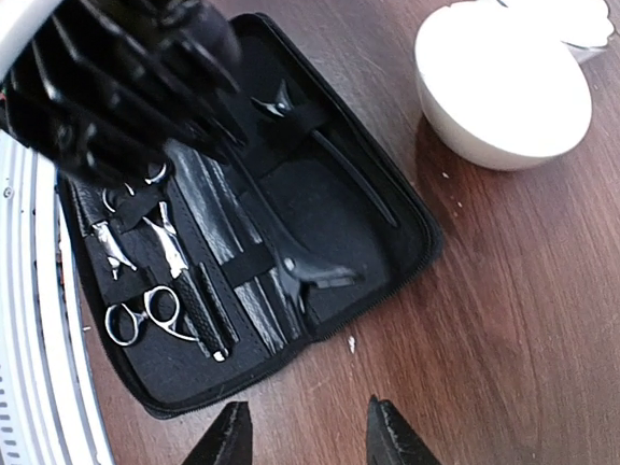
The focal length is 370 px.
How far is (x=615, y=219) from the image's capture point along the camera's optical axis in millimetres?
213

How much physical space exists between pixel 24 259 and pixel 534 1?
1.578ft

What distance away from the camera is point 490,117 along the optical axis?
0.559 ft

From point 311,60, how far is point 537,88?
0.167m

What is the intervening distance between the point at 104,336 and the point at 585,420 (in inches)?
13.02

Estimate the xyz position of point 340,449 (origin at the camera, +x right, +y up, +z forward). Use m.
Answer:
(0.019, -0.131, 0.194)

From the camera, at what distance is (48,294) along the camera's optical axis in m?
0.231

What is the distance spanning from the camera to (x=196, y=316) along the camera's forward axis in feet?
0.681

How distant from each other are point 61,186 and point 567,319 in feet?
1.266

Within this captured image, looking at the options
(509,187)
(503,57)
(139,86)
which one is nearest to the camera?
(139,86)

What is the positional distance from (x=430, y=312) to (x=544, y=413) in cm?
11.1

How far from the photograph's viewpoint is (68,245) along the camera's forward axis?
0.240 m

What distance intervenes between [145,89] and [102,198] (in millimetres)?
225

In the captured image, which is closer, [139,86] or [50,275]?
[139,86]

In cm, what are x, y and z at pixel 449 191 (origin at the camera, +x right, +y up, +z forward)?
(9.2, 2.7, 22.9)

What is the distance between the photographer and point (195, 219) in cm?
22.9

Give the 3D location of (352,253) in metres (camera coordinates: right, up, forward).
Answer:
(0.024, -0.012, 0.203)

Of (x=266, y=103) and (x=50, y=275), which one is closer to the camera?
(x=266, y=103)

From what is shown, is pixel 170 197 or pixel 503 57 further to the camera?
pixel 170 197

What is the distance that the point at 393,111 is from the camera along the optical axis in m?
0.246

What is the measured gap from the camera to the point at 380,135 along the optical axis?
0.794ft

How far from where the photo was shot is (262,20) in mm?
221

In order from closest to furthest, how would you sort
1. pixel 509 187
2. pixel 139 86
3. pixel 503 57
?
pixel 139 86, pixel 503 57, pixel 509 187
